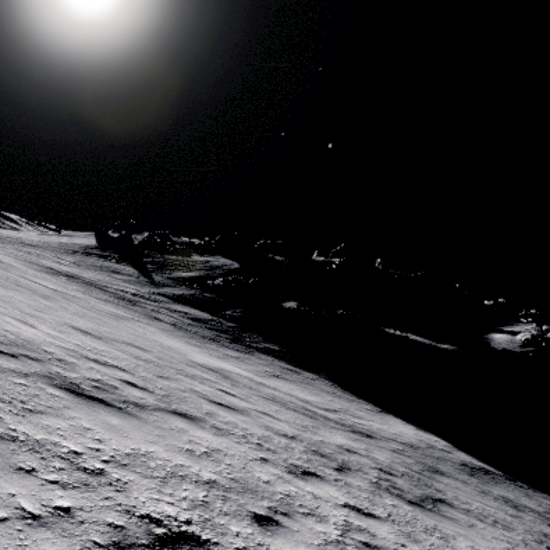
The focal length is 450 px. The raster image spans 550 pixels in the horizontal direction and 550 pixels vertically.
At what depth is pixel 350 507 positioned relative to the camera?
5.81 meters

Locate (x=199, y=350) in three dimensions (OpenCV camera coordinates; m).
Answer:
(-3.24, 3.28, 18.41)

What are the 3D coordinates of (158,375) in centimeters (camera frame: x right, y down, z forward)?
(-260, 224, 936)

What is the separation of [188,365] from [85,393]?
299 inches

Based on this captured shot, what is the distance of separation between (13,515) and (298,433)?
26.5 feet

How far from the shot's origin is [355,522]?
17.2 ft

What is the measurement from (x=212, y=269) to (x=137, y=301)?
1819 centimetres

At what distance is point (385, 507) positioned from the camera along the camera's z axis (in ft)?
21.9

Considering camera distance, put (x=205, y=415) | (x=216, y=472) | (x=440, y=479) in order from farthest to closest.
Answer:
(x=440, y=479)
(x=205, y=415)
(x=216, y=472)

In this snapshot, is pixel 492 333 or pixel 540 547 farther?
pixel 492 333

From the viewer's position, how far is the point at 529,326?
127 feet

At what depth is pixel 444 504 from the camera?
8.87 metres

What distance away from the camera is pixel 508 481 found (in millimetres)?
16413

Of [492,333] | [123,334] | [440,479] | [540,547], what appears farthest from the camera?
[492,333]

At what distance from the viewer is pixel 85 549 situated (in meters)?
2.26

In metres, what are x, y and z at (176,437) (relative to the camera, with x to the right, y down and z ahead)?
(-1.28, 2.11, 5.38)

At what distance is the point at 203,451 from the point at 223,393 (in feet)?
18.3

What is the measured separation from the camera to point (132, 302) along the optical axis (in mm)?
24621

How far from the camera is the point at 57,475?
298 cm

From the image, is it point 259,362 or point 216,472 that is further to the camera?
point 259,362

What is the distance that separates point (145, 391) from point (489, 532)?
6.67m

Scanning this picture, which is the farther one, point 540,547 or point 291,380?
point 291,380

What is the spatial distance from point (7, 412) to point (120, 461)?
115 cm
